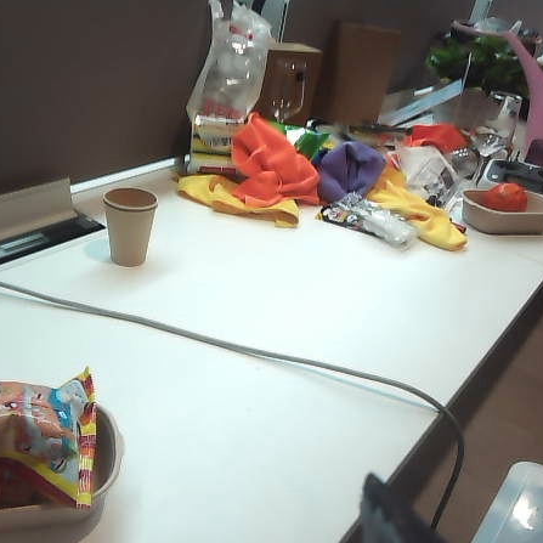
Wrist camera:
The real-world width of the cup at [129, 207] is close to 6.0 centimetres.
